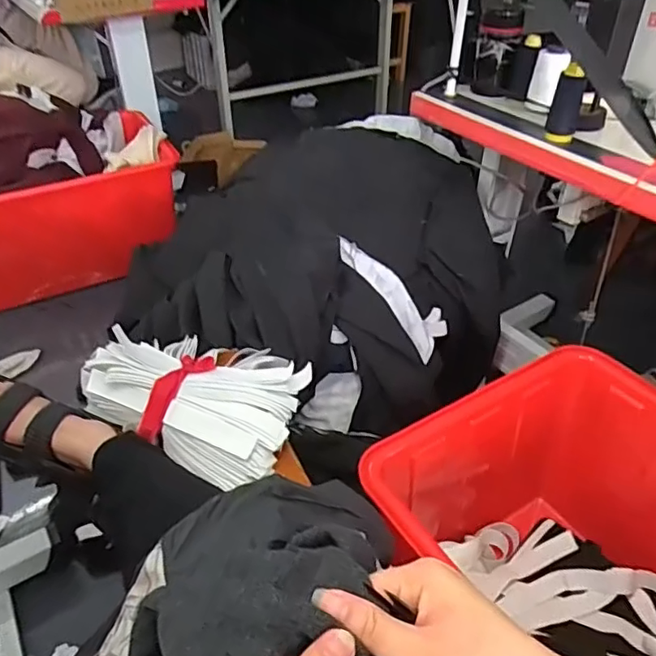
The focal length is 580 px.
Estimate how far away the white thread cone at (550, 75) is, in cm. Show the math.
Edges: (558, 47), (536, 111)
Real span: about 11.9 cm
Span in pixels = sqrt((558 - 536)^2 + (111 - 47)^2) = 68 px
Distance from the camera = focal length * real span / span in pixels = 580 * 11.9 / 68 = 101.5 cm
